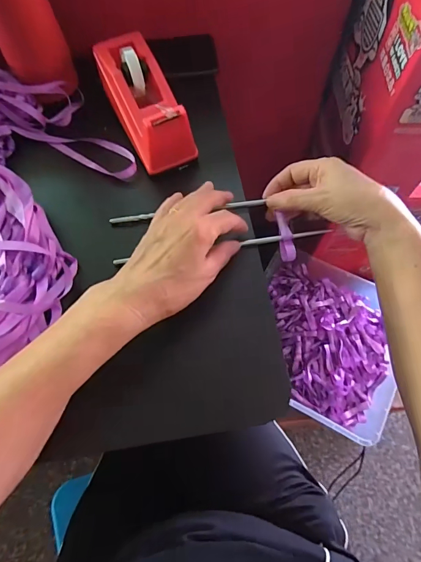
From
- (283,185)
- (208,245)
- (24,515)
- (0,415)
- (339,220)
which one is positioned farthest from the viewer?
(24,515)

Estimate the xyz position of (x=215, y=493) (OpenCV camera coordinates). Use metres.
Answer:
(0.005, 0.254, 0.436)

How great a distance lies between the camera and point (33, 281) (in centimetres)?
34.2

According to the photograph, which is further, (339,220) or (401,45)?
(401,45)

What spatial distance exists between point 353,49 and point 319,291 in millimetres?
432

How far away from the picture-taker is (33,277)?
341 mm

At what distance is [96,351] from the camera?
0.874 feet

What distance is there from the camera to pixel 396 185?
561mm

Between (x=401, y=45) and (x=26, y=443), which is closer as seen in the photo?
(x=26, y=443)

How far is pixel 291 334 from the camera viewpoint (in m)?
0.72

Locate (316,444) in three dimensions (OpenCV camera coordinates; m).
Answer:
(0.296, 0.454, 1.015)

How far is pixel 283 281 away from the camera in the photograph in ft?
2.64

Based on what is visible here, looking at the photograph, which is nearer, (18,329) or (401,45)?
(18,329)

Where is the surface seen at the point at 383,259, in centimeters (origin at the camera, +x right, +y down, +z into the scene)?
(16.7, -2.1, 35.1)

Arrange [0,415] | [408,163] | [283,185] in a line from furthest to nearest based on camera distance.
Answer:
[408,163] > [283,185] > [0,415]

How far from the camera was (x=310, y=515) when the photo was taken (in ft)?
1.40

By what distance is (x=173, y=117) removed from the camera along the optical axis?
1.205 ft

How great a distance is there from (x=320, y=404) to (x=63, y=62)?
68.6cm

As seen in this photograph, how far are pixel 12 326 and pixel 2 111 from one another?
277 mm

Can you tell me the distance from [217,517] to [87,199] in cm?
43.2

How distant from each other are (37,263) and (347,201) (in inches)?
11.95

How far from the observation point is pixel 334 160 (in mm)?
366

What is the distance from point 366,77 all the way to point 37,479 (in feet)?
3.74
